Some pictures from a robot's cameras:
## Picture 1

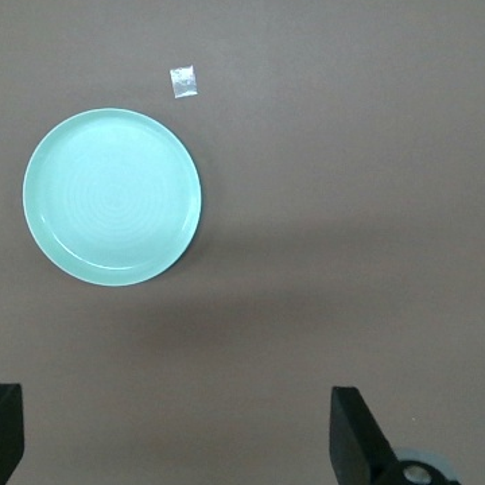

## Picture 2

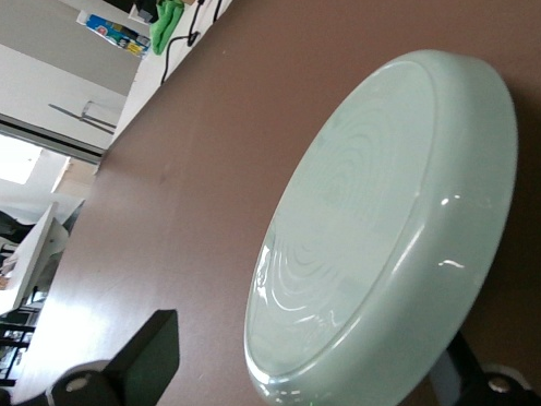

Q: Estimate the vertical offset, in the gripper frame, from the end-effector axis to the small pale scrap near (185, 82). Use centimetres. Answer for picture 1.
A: Up: 15.1 cm
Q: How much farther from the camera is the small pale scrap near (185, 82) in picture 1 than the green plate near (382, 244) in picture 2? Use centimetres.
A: 40.5 cm
